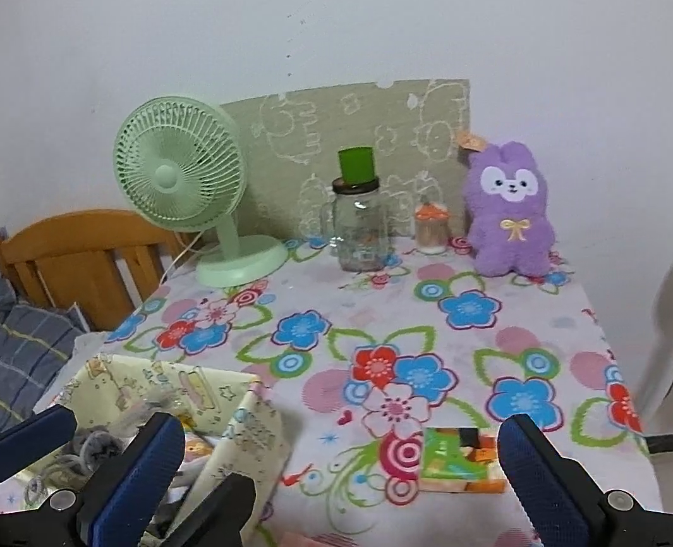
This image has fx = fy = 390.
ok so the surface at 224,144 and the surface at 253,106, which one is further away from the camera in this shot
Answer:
surface at 253,106
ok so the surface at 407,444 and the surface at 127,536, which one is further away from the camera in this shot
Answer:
surface at 407,444
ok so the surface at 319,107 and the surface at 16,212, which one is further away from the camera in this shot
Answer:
surface at 16,212
